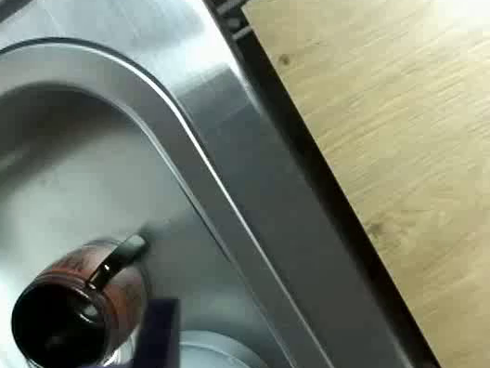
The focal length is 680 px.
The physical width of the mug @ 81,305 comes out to 12.0 centimeters.
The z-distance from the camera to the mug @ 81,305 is 54.9 centimeters.
